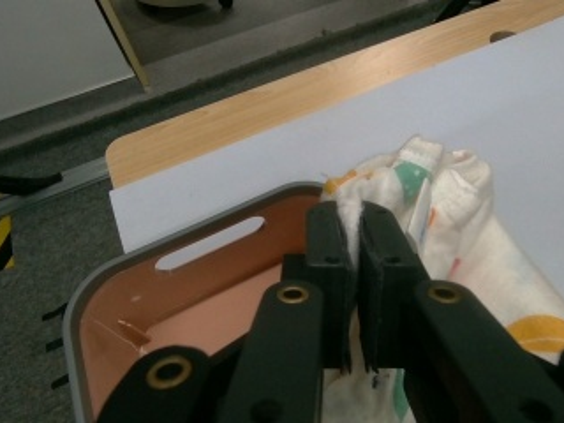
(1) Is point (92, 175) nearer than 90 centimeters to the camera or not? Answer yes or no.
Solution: No.
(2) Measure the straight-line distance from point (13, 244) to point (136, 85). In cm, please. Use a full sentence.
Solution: The distance from point (13, 244) to point (136, 85) is 65 centimeters.
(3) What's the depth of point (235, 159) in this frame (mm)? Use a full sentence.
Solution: Along the camera's viewing axis, point (235, 159) is 406 millimeters out.
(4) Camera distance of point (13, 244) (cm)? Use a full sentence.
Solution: The z-distance from the camera to point (13, 244) is 111 centimeters.
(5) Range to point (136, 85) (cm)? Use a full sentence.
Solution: Seen from the camera, point (136, 85) lies at a depth of 140 centimeters.
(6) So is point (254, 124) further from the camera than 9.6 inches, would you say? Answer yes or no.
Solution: Yes.
